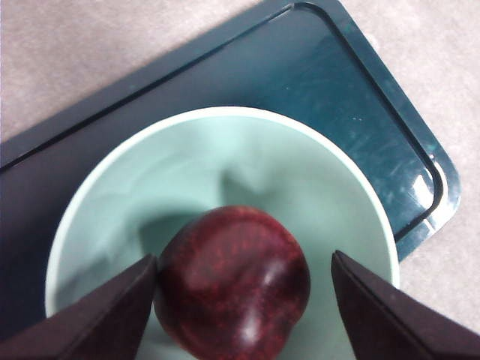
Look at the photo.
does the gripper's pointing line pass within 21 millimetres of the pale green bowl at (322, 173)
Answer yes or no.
no

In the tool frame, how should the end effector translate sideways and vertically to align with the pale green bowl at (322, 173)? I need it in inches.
1.2 inches to the right and 0.9 inches up

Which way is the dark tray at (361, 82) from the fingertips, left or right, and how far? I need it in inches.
2.7 inches to the right

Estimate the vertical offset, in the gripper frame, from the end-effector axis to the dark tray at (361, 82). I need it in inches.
2.1 inches up

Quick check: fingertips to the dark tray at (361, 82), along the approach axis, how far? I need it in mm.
108 millimetres

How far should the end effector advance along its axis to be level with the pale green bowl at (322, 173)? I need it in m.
0.031 metres

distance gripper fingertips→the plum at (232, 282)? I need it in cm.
2.0 centimetres

